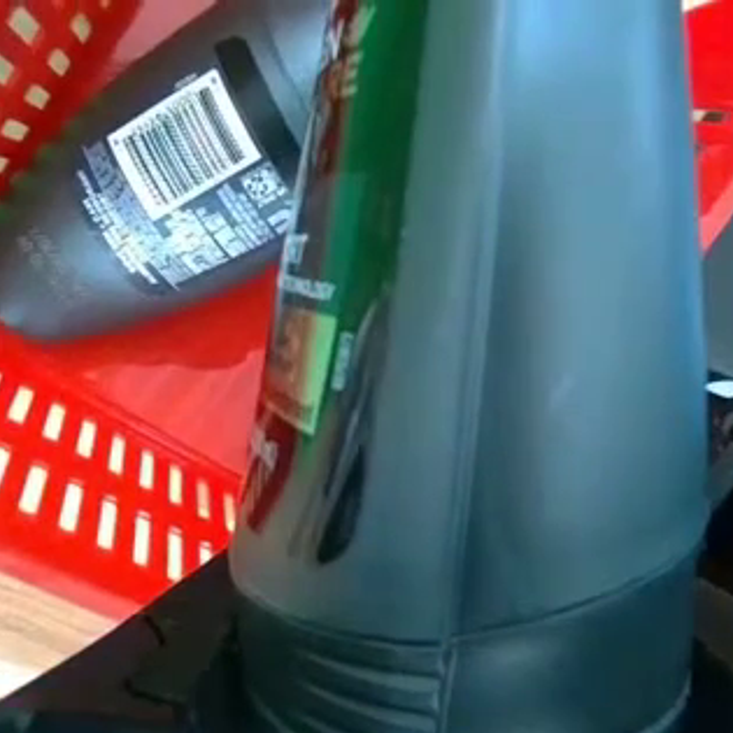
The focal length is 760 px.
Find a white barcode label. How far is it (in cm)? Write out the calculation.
Pixel: (184, 143)
Endpoints: (159, 103), (210, 189)
Size in the image = √((210 - 159)² + (189 - 103)²) = 100 px
Real size ≈ 1.5 cm
Distance = focal length × real size / size in the image = 760 × 1.5 / 100 = 11.4 cm
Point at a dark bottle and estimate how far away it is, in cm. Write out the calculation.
Pixel: (143, 217)
Endpoints: (99, 95), (268, 265)
Size in the image = √((268 - 99)² + (265 - 95)²) = 240 px
Real size ≈ 4.0 cm
Distance = focal length × real size / size in the image = 760 × 4.0 / 240 = 12.7 cm
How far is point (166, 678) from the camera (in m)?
0.063
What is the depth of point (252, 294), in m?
0.162
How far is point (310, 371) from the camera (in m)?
0.065
